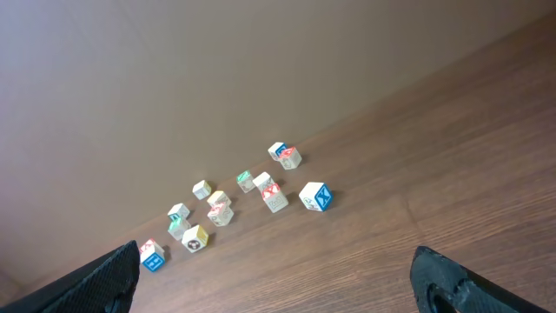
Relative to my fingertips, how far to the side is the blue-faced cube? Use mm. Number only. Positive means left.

-55

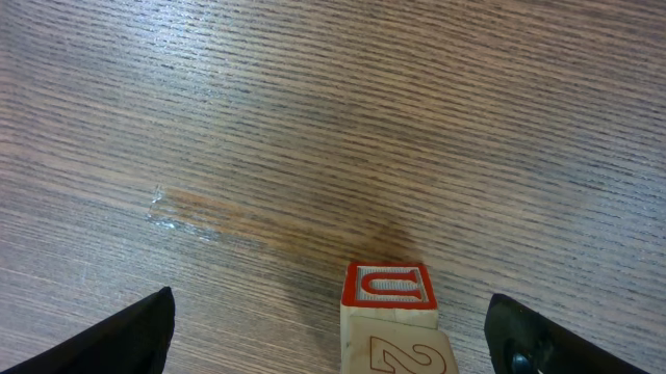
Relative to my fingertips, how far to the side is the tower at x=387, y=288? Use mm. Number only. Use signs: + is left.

-20

